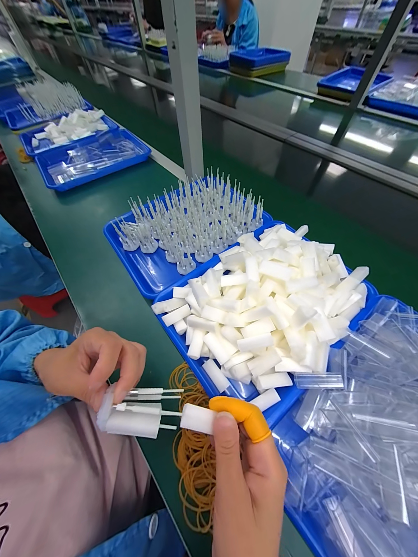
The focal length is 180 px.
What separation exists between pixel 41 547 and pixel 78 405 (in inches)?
5.65

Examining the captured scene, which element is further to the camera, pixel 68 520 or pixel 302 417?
pixel 302 417

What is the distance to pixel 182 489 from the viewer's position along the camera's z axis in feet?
0.735

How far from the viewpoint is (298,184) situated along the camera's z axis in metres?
1.311

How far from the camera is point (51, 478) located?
0.597ft

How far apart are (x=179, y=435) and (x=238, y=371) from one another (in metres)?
0.117

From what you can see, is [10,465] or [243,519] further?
[10,465]

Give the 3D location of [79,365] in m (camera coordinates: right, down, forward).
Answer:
(-0.136, 0.092, 0.193)

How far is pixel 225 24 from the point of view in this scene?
4.883 ft

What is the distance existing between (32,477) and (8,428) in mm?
52

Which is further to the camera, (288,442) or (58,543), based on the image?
(288,442)

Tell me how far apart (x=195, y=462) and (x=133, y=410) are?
5.14 inches

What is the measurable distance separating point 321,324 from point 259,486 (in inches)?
7.05

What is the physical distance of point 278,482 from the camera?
0.145 metres

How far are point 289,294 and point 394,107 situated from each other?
1207 mm

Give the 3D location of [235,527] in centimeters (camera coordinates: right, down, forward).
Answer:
(1.9, 17.5, 12.8)

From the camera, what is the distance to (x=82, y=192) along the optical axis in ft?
1.868

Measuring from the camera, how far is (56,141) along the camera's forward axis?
2.248 feet

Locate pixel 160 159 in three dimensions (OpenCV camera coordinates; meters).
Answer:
(-0.175, -0.427, 0.652)

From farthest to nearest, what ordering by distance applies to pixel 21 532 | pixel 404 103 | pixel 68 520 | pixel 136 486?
pixel 404 103
pixel 136 486
pixel 68 520
pixel 21 532

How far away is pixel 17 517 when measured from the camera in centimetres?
15.4

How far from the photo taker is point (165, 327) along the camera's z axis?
11.49 inches

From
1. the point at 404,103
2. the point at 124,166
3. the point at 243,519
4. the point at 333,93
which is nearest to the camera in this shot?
the point at 243,519
